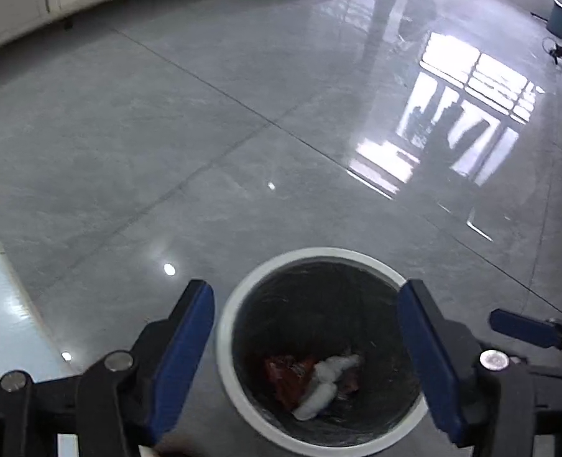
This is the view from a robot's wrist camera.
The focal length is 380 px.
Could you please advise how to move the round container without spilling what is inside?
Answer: Keep it upright and steady.
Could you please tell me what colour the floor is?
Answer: The floor is grey.
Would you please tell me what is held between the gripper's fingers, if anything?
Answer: Nothing; the gripper looks empty.
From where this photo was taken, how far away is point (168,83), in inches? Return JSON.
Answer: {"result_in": 42}
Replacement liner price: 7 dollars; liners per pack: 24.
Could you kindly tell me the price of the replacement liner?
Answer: The replacement liner costs 7 dollars.
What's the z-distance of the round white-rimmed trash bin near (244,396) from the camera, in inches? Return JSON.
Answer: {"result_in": 14}
